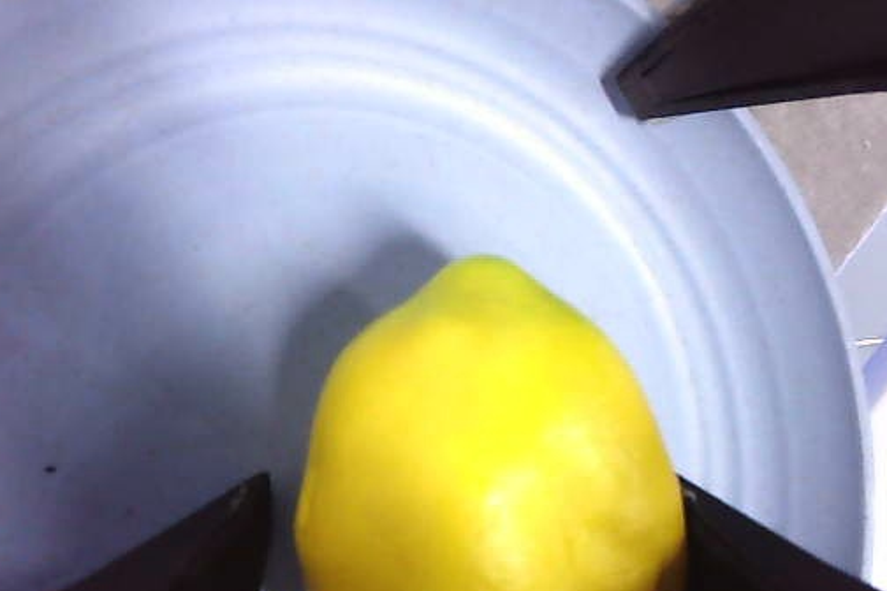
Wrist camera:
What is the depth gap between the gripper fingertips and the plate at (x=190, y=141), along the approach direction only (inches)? That'd be 1.6 in.
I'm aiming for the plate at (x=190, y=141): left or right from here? It's left for the plate at (x=190, y=141).
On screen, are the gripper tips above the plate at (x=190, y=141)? No.
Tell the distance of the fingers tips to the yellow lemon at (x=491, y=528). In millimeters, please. Something like 41 mm.
